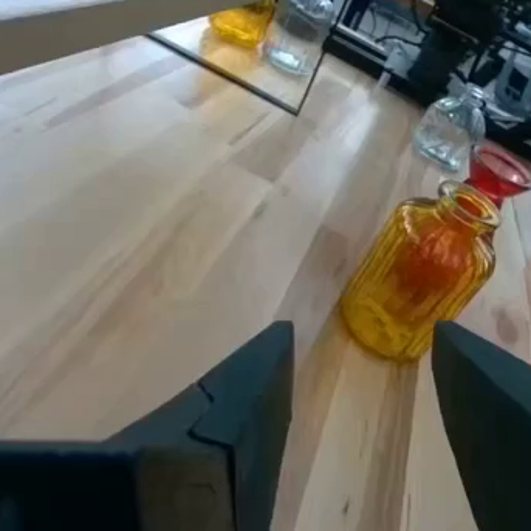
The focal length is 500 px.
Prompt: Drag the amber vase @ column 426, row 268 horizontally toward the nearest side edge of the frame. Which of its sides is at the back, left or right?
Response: Left.

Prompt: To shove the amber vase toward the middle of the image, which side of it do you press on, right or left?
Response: Right.

